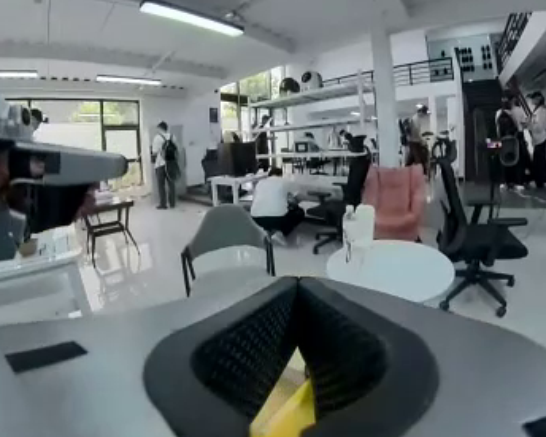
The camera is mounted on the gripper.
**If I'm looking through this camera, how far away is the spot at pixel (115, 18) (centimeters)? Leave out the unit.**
212.3

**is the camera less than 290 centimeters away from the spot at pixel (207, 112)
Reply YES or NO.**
NO

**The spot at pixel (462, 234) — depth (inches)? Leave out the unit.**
51.1

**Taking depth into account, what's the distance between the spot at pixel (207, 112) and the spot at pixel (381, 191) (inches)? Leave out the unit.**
175.2

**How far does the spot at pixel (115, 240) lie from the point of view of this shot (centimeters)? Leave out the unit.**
340.8

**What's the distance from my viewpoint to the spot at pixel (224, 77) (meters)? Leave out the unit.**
4.502

